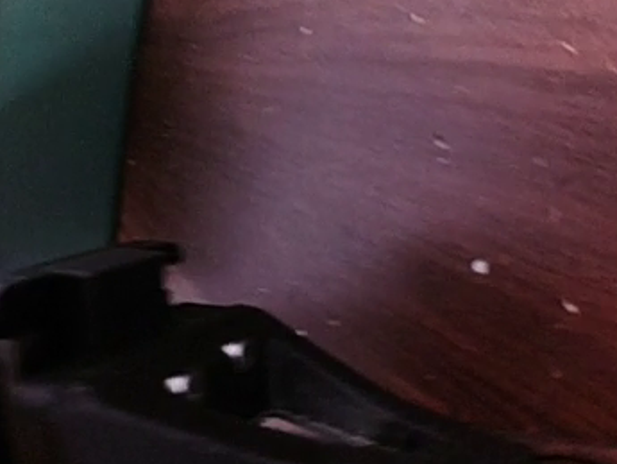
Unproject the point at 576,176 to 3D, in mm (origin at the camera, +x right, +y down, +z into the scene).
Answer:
(46, -10, 97)

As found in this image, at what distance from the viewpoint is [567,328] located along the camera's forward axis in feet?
0.325

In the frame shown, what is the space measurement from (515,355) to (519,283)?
0.014 meters

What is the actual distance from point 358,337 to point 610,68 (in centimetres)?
9.0

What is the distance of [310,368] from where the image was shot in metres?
0.126

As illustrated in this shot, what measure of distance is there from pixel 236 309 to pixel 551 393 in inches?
2.92

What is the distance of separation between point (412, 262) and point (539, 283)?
0.035 metres

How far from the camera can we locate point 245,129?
0.200 m

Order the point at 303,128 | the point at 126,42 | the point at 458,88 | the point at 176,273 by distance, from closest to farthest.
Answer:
the point at 458,88 → the point at 303,128 → the point at 176,273 → the point at 126,42

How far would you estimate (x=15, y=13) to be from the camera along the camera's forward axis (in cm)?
24.7

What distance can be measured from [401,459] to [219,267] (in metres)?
0.137

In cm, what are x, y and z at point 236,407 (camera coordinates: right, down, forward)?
(-1.6, 3.6, 12.3)

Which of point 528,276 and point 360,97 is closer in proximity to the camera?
point 528,276

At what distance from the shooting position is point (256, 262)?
196 millimetres

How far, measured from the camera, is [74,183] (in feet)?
1.005

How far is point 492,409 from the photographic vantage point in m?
0.114

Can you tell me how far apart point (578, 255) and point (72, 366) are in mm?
94

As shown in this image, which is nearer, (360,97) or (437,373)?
(437,373)

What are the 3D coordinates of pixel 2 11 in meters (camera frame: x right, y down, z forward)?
(-0.141, -0.102, 0.244)

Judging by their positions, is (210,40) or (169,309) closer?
(169,309)

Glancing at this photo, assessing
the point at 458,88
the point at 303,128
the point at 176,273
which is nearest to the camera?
the point at 458,88

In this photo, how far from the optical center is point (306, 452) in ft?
0.302

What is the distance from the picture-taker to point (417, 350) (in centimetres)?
13.3
